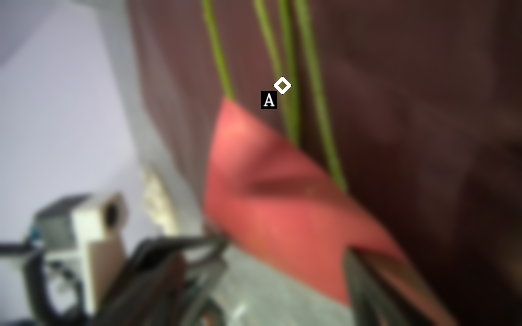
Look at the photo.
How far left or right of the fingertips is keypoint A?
Lining my fingers up with keypoint A takes a sideways move of 0.6 inches right.
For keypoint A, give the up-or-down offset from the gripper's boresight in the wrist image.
To line the gripper up with keypoint A in its own frame, it must move 2.8 inches up.
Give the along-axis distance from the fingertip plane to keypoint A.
Moving straight along its axis, the tool tip reaches the level of keypoint A after 2.9 inches.
